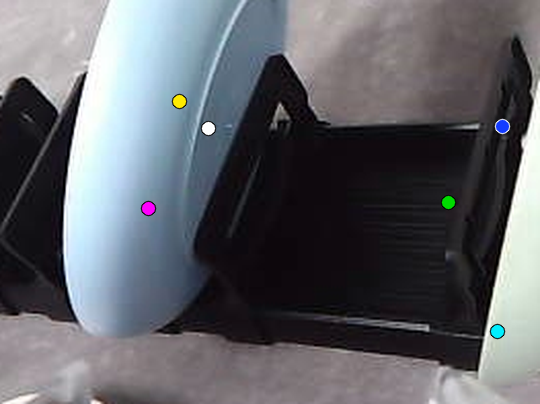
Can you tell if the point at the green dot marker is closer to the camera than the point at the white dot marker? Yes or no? No
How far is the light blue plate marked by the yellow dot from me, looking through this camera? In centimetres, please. 31.3
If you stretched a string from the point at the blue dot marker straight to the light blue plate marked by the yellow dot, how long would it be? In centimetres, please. 12.9
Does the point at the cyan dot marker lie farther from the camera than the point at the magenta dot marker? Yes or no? No
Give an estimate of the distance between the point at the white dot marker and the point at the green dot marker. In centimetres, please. 13.0
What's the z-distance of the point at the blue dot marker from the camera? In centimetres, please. 35.8
